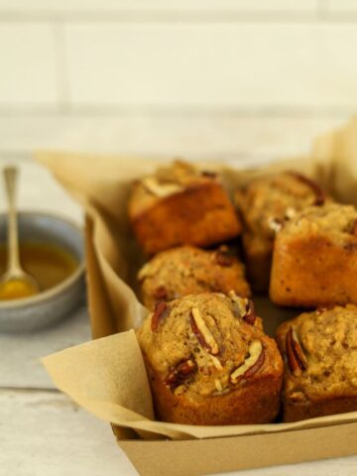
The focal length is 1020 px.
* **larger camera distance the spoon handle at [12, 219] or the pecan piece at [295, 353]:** the spoon handle
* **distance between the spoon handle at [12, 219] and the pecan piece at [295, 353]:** 21 centimetres
